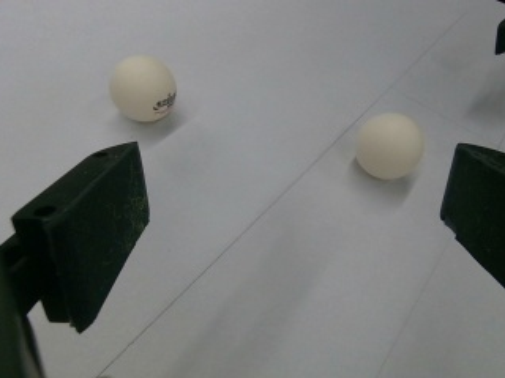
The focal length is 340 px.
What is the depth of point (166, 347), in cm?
14.8
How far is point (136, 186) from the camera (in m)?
0.092
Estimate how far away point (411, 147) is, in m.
0.194
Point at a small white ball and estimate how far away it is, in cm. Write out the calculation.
Pixel: (144, 90)
Edge pixels: (129, 117), (158, 59)
Apparent span = sqrt((158 - 129)^2 + (117 - 59)^2) = 65 px
Physical span: about 3.9 cm
Depth = focal length * physical span / apparent span = 340 * 3.9 / 65 = 20.4 cm
